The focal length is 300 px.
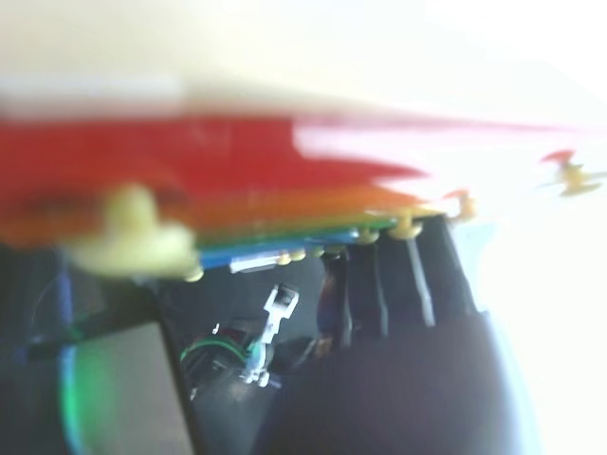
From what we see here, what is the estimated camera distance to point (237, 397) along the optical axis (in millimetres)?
528

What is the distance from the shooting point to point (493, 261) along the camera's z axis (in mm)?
472

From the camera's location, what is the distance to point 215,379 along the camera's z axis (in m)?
0.520

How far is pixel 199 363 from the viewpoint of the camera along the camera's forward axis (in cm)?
51.6

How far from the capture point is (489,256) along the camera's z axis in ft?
1.568
